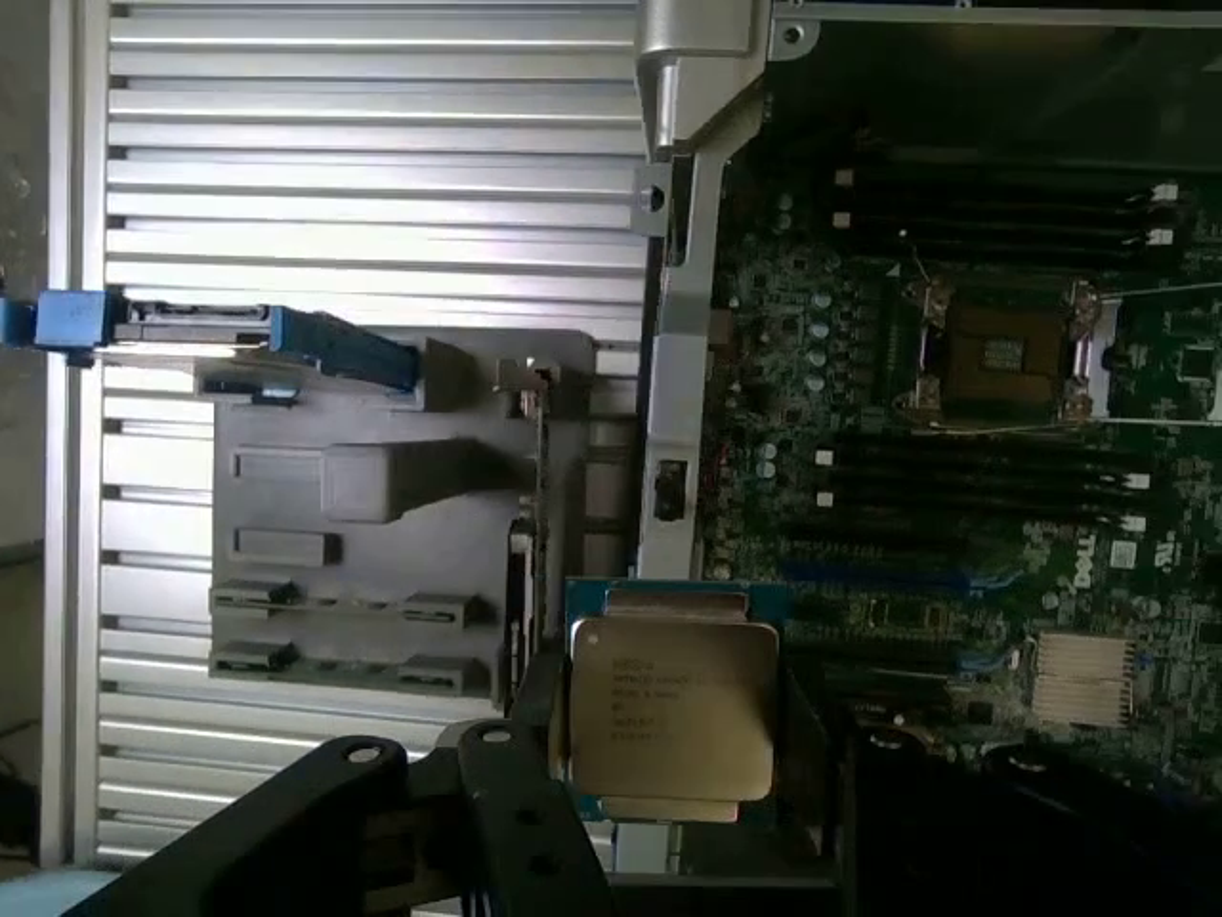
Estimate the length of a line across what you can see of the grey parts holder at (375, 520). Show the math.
Actual span ≈ 21.4 cm
Edges: (214, 492), (580, 521)
Span in the image = √((580 - 214)² + (521 - 492)²) = 367 px
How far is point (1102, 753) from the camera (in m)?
0.38
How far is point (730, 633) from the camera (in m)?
0.14
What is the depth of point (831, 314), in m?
0.38
